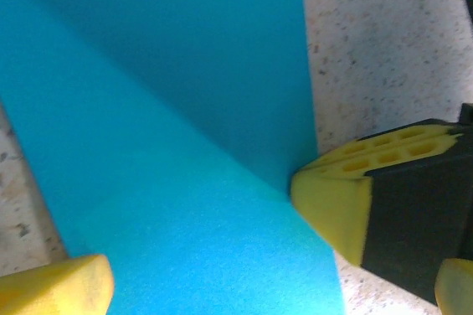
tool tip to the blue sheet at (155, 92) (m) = 0.07
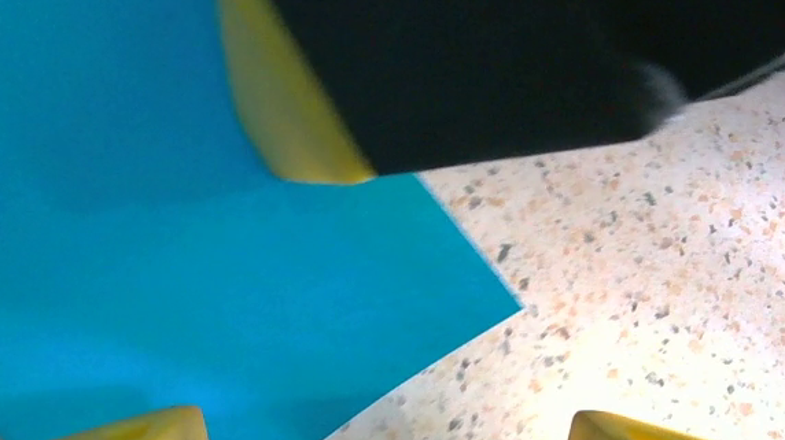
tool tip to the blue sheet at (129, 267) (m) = 0.06
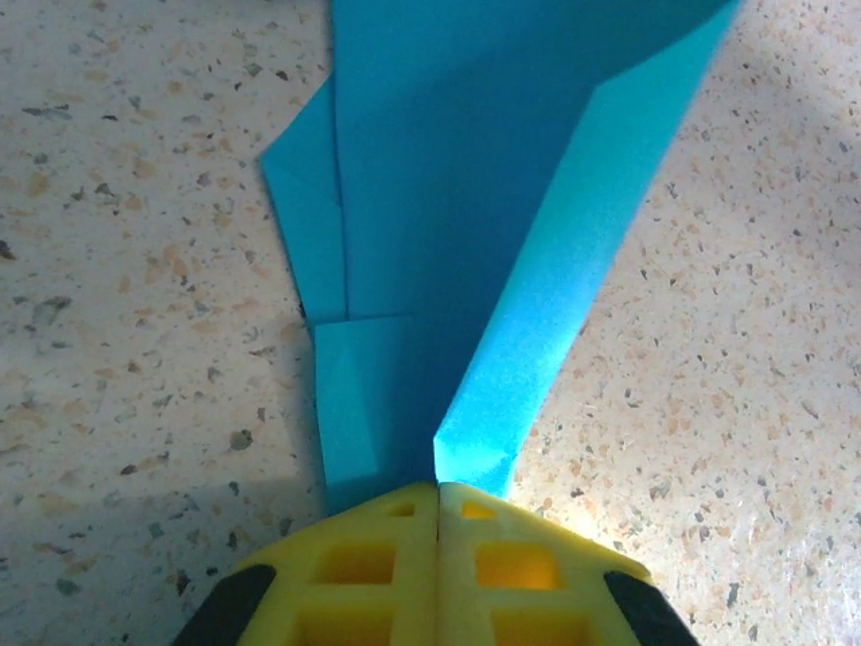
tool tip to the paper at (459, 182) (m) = 0.07
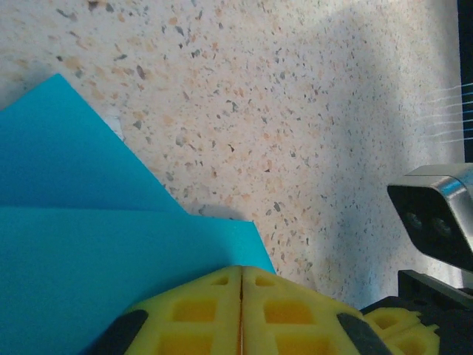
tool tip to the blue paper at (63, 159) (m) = 0.06
